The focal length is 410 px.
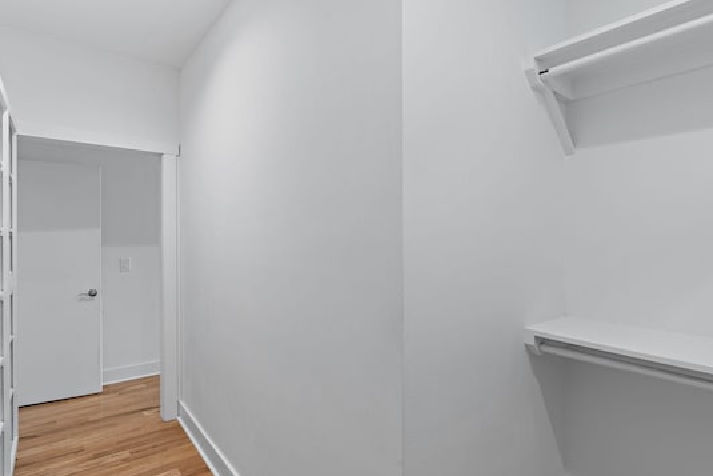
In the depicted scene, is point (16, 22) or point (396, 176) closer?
point (396, 176)

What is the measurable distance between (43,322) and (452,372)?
3591mm

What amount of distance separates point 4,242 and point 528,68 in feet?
8.49

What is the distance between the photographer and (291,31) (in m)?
1.62

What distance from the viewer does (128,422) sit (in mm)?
2967

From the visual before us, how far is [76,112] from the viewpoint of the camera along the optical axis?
2.68m

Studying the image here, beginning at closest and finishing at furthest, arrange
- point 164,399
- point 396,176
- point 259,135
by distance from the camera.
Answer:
point 396,176
point 259,135
point 164,399

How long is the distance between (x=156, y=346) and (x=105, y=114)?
7.48ft

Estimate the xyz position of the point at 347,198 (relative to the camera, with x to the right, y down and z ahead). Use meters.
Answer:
(-0.03, -0.13, 1.29)

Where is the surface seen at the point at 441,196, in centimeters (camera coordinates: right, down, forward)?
(25, -12, 118)

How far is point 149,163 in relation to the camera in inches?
148

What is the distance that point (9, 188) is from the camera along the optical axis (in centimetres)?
232

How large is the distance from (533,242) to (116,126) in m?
2.76

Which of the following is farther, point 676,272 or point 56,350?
point 56,350

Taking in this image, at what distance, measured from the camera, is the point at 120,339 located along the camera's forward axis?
3846 mm

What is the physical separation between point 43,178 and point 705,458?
4.37m

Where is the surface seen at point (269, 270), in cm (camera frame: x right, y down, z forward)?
(-38, 14, 177)

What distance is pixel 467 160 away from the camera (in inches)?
49.2

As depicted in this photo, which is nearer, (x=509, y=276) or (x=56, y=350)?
(x=509, y=276)

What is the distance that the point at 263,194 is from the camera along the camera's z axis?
1.83 metres

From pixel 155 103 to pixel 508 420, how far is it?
2.99 metres

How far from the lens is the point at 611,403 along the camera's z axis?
4.86 ft

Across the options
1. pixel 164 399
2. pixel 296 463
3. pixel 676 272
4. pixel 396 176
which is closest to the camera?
pixel 396 176
